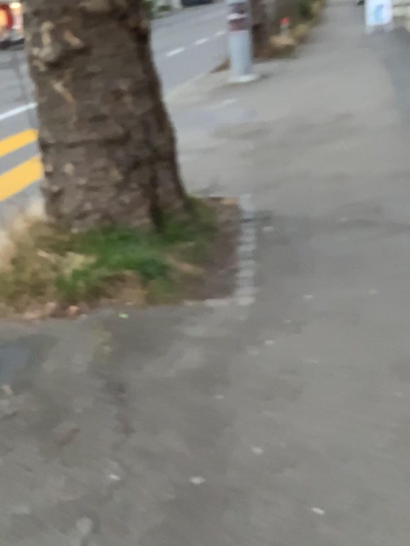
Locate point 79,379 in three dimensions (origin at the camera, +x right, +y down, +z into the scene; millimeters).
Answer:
(-540, 456, 3627)

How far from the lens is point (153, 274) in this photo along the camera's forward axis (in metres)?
4.60

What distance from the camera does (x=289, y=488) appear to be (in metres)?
2.70

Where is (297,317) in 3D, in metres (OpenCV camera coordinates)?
(0.44, 0.21, 4.05)

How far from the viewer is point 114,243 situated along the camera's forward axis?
15.0 feet

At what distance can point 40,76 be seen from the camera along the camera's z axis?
4.81 metres

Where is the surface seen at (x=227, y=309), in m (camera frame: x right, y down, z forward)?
(0.11, 0.18, 4.26)

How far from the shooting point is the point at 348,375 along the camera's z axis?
11.1 feet

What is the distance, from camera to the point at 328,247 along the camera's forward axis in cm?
491

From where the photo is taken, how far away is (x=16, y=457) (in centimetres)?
306

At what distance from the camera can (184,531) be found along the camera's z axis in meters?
2.55

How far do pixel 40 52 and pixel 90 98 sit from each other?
40cm

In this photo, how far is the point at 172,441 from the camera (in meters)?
3.05
